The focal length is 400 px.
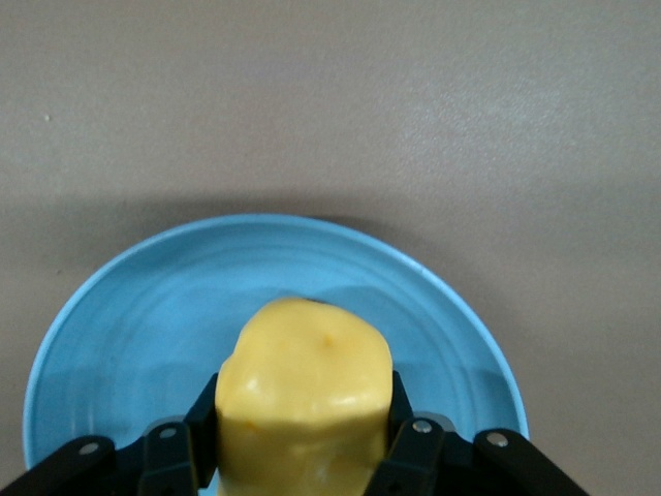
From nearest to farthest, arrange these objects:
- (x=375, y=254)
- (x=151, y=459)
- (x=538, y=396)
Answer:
(x=151, y=459) → (x=375, y=254) → (x=538, y=396)

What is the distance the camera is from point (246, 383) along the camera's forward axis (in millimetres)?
119

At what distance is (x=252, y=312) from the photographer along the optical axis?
6.33 inches

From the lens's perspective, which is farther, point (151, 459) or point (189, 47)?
point (189, 47)

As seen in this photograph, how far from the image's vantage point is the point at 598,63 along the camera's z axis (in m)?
0.145

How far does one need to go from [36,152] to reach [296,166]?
0.356ft

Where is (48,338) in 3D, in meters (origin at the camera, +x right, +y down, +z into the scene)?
(-0.108, 0.034, 0.150)

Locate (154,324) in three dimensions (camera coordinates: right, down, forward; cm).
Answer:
(-7.3, 3.1, 16.3)

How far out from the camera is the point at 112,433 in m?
0.170

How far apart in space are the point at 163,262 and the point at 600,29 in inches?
7.15

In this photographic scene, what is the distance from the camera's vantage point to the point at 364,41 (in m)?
0.149

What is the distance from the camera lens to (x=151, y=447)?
10.6 cm

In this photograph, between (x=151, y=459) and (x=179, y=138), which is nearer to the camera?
(x=151, y=459)

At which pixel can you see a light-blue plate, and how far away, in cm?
(134, 310), 15.9 cm

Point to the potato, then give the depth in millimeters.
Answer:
(306, 397), 117 millimeters

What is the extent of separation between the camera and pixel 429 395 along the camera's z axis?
0.159 metres

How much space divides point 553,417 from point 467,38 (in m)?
0.157

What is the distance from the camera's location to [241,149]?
0.158m

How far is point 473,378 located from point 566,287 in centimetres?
5.3
